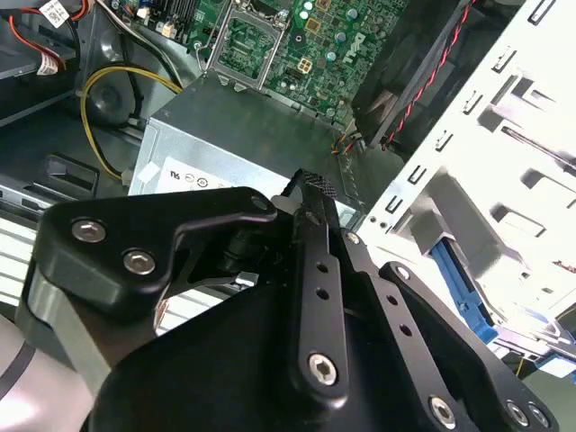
If I drew a straight line from the spot at (488, 249) to the spot at (310, 61), how long would it be? Give it in inches. Leave out the unit.
8.4
From where this photo was taken, how far away is the spot at (184, 179)? Give it in inches. Leave out the unit.
8.7
Depth to the spot at (314, 222), please. Give it in inches. Leave out the unit.
4.7
Estimate how far from the lens the spot at (404, 240) is. Give it in inches. Leave out the unit.
17.0
I'd like the distance from the camera to the spot at (89, 243). Give it in inches. Leave out the unit.
2.7
what depth is the spot at (405, 346) at
Give it in inches. Leave out the unit.
3.1
What's the camera depth reading for the spot at (310, 61)? Give it in inches. Leave out the unit.
12.2
